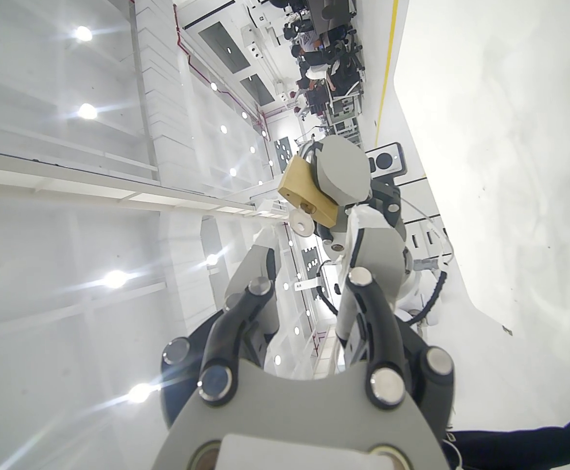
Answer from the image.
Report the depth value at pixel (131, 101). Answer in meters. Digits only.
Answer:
3.94
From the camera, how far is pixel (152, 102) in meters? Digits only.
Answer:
3.95
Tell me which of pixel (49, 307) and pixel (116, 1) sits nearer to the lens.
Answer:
pixel (49, 307)
